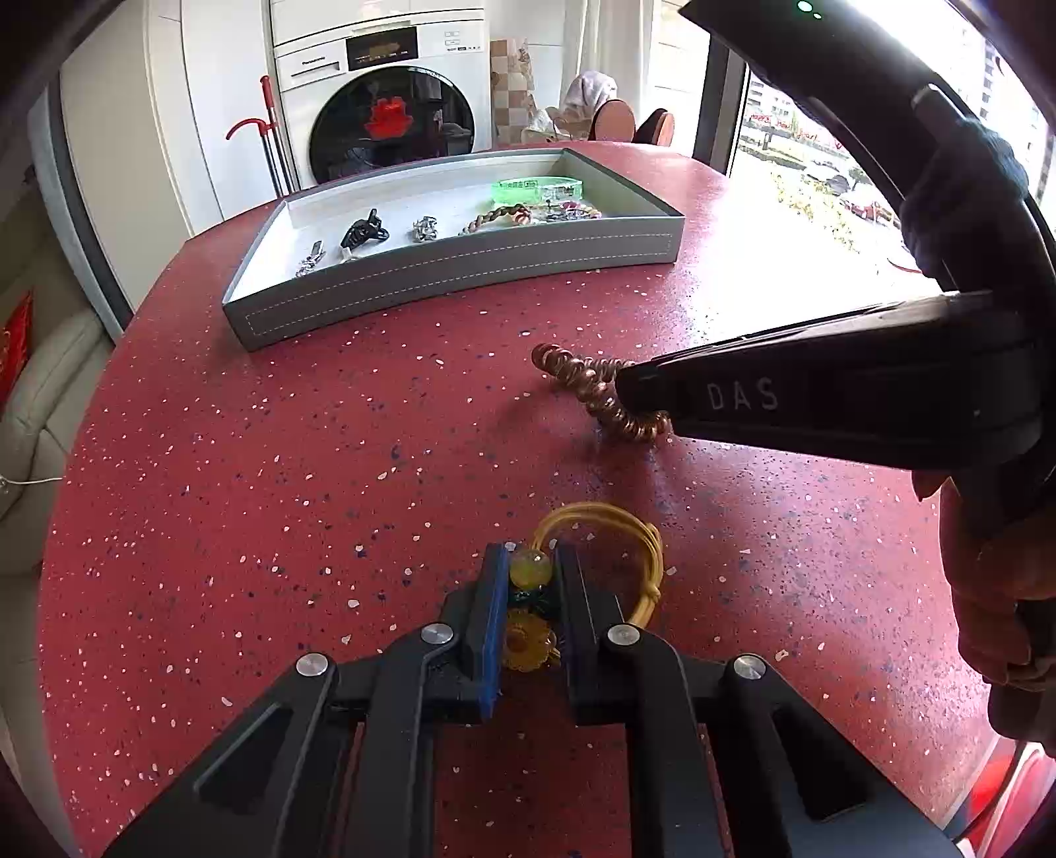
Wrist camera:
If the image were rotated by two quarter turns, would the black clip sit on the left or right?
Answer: Right
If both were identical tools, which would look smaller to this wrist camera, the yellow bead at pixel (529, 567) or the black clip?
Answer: The black clip
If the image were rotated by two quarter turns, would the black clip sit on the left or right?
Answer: Right
